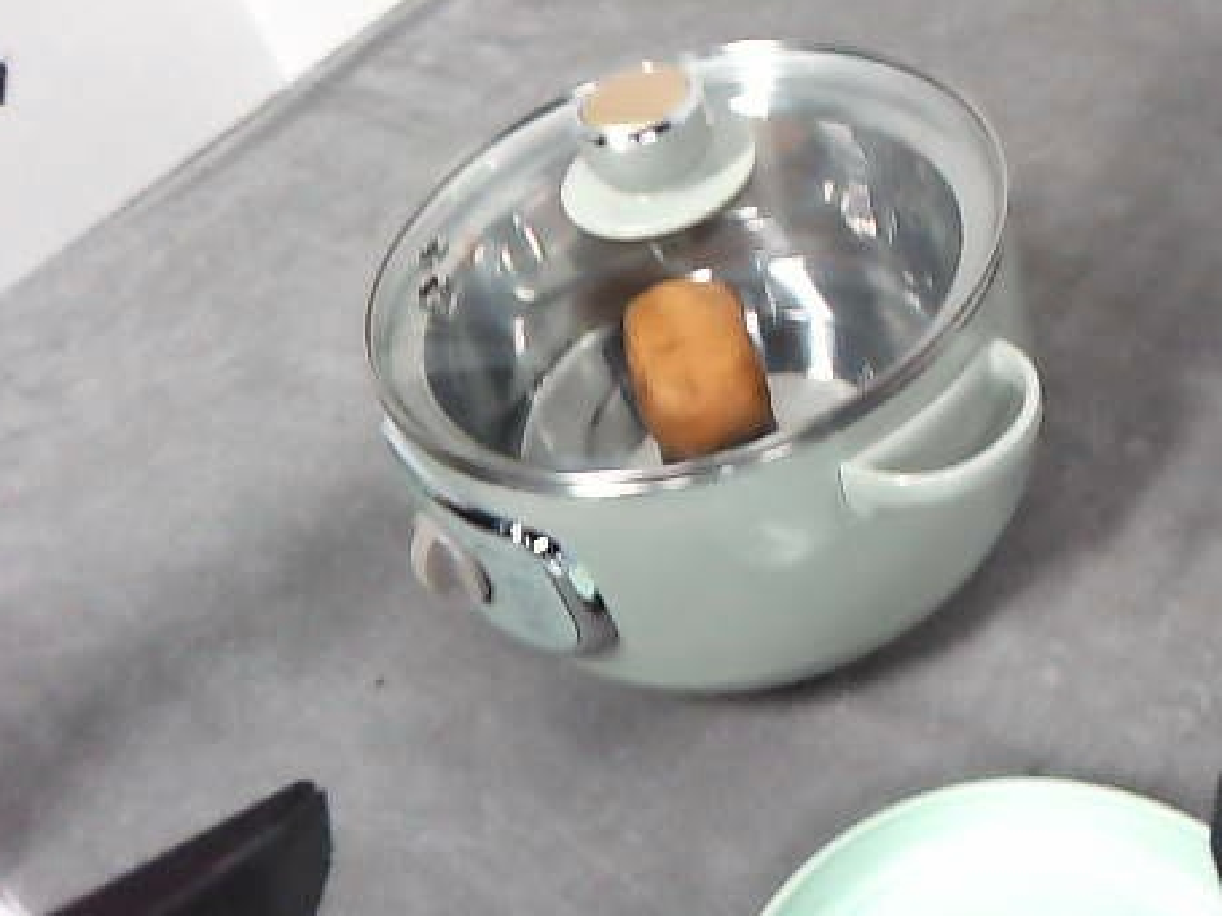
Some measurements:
Judging by the image, how wide do you think the steamer is, in cm? Number only.
Answer:
22.1
please estimate depth for the potato
[cm] Number only.
Answer:
46.0
